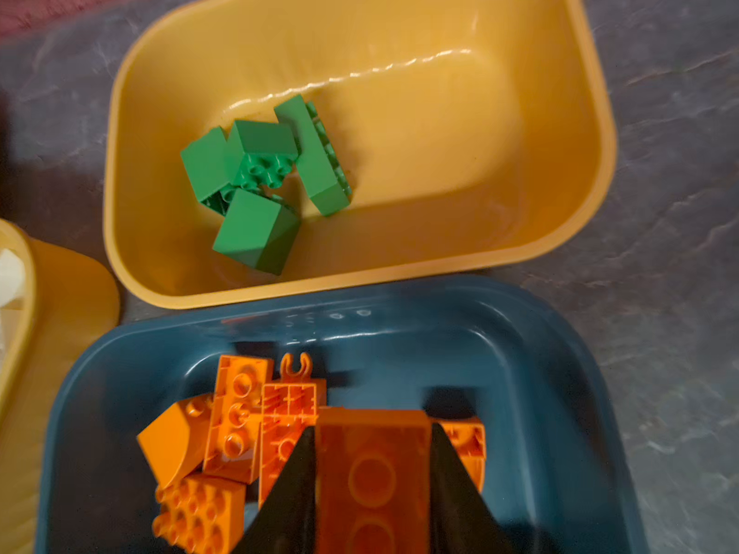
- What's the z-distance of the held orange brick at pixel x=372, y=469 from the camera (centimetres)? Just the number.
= 8.0
